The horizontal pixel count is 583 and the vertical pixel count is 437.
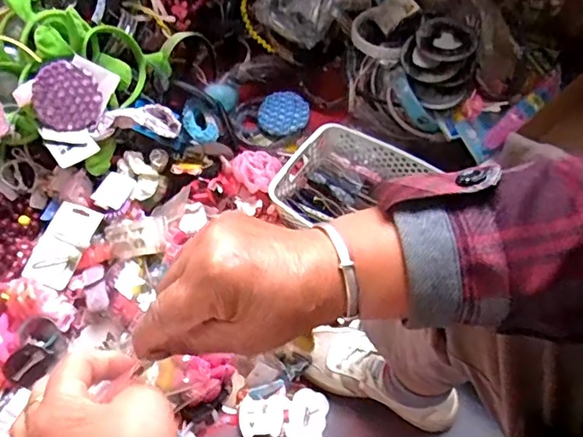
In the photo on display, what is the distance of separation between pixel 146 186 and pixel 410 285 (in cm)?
65.3

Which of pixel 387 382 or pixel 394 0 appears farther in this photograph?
pixel 394 0

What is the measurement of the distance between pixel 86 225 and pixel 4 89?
29.8cm

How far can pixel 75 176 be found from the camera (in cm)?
82.0

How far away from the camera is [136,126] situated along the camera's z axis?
84.1 centimetres

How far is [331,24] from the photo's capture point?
997 millimetres

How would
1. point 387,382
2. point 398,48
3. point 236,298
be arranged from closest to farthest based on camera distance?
point 236,298
point 387,382
point 398,48

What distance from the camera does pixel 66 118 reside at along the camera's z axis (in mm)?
785

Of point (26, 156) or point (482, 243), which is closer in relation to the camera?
point (482, 243)

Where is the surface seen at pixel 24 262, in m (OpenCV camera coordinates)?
(-0.398, 0.065, 0.775)

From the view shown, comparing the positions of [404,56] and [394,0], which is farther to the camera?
[394,0]

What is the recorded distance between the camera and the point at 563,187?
30.4 centimetres

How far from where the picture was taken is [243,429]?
726 millimetres

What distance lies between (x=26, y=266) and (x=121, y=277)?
0.14 m

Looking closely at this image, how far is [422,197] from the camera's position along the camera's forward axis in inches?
11.65

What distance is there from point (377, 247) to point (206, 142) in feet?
2.24

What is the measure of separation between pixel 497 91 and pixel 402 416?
55.9 cm

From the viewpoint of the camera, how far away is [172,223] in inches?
31.97

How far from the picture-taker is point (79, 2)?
912 mm

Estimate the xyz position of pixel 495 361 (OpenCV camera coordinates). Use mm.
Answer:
(159, 112, 419)

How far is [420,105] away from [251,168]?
30.3 cm

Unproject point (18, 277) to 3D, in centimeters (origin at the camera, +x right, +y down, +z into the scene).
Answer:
(-40.2, 8.7, 76.5)

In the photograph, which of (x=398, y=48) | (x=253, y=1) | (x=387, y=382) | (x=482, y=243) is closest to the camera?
(x=482, y=243)
